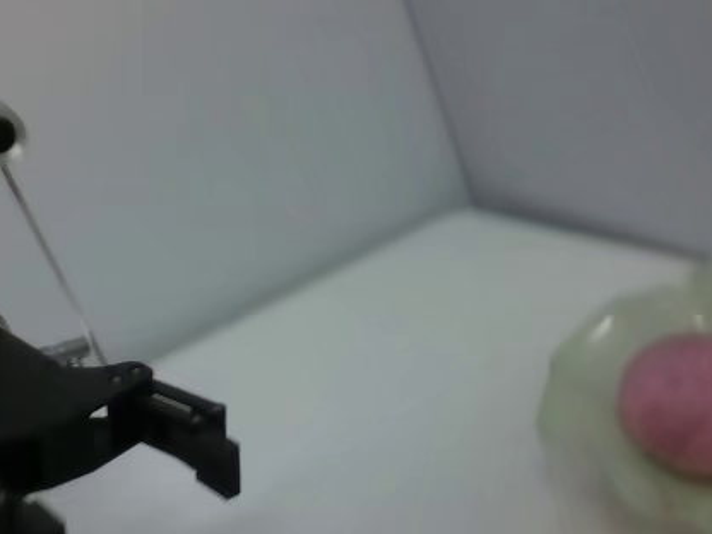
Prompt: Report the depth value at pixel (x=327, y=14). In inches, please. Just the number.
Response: 34.1

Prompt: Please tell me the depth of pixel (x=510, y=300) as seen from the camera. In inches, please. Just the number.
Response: 28.4

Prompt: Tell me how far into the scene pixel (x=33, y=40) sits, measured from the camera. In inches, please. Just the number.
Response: 30.4

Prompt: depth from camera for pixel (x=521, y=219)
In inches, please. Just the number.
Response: 34.9

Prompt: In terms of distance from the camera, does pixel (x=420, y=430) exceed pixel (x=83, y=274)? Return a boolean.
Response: False

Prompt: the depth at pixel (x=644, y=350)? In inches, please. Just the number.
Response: 19.0

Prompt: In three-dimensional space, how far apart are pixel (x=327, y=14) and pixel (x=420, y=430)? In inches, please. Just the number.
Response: 16.1

